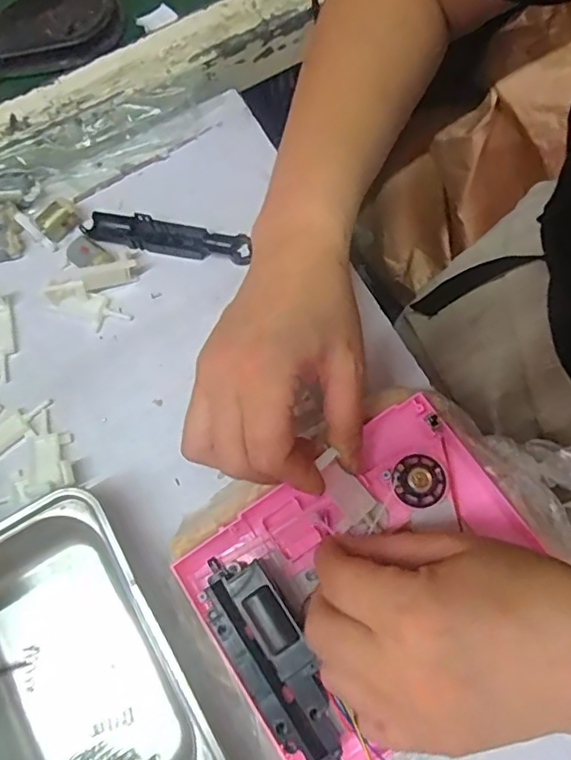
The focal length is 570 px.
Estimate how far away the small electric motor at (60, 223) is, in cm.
39.4
